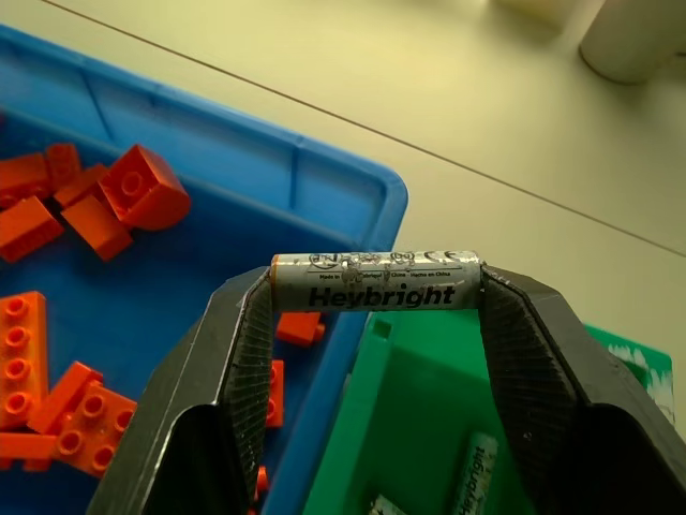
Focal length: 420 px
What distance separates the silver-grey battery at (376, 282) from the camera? 9.6 centimeters or so.
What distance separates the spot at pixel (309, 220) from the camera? 22.6 centimeters or so.
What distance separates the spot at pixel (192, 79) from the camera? 28.5 centimeters or so.
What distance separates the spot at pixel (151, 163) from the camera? 20.7 centimeters or so.
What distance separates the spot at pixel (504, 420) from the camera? 7.9 centimeters or so.
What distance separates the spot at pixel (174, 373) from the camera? 6.3 centimeters or so.
